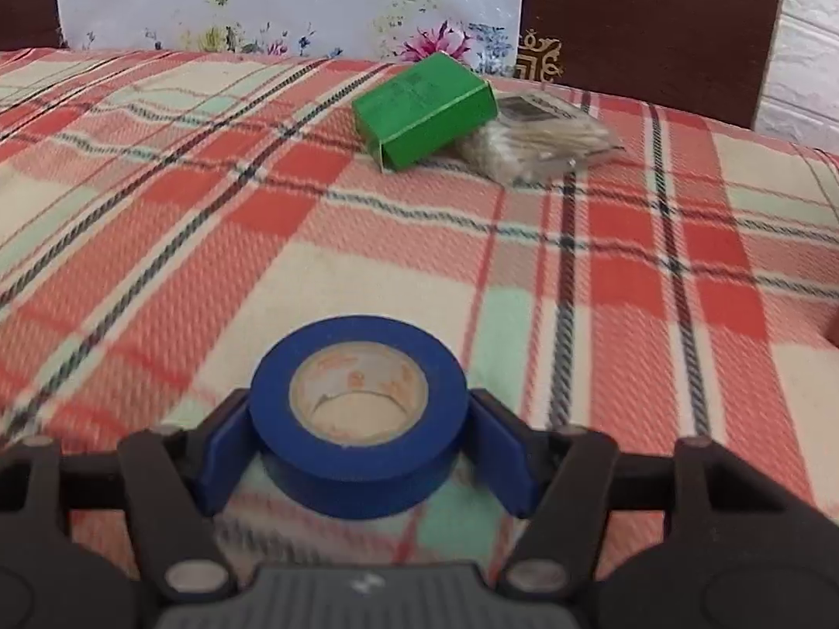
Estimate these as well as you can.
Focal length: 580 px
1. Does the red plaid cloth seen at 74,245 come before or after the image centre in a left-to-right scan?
Before.
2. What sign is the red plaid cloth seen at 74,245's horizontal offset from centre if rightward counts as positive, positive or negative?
Negative.
